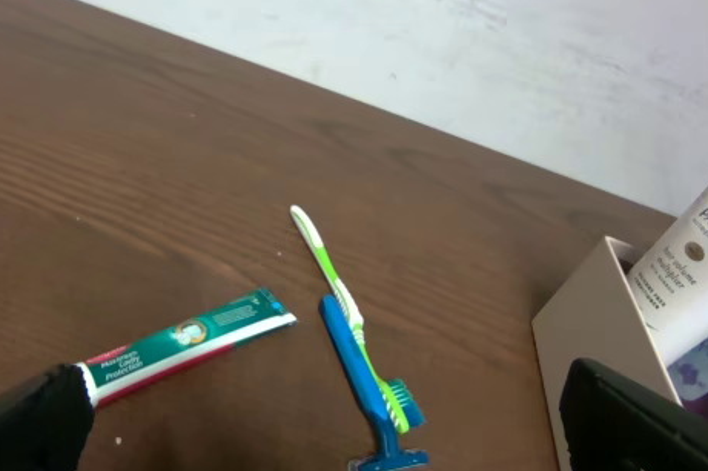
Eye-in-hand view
Which side should I shove the toothpaste tube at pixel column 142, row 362 from, left or right, so it slides out of the frame across the closer side edge?
=> right
From which side should air be blown at the toothpaste tube to move it toward the photo's middle, left or right?
=> left
